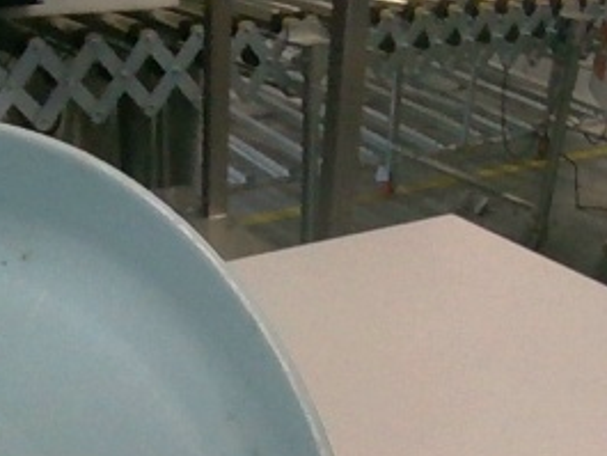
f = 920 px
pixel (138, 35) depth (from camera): 187 cm
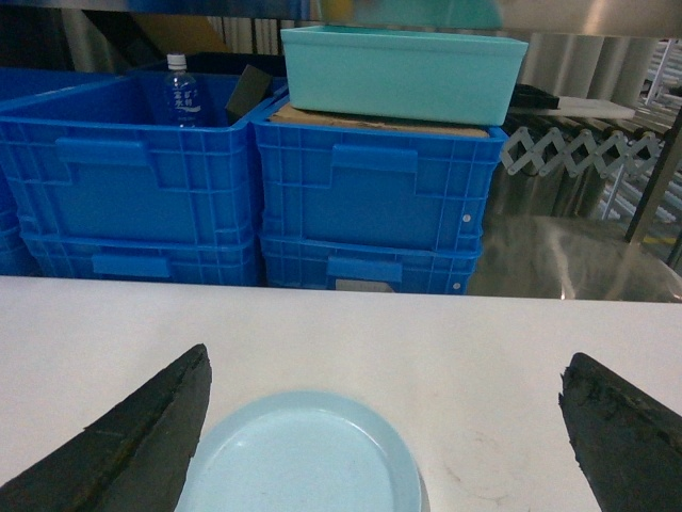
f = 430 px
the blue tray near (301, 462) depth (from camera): 36 cm
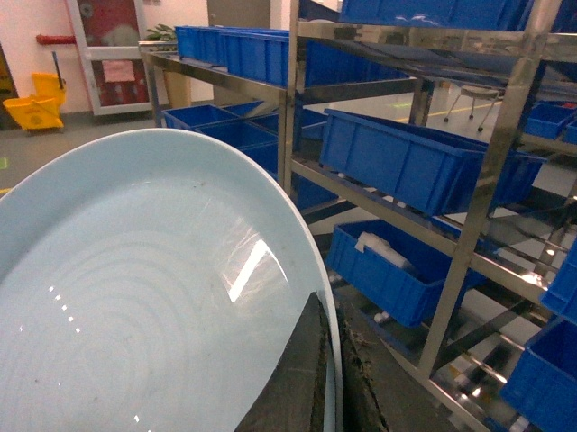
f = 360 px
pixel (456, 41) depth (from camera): 69 cm
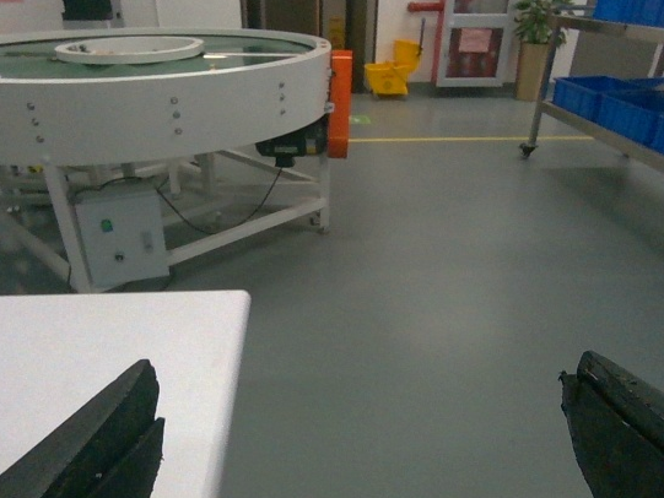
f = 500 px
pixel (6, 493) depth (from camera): 6 cm
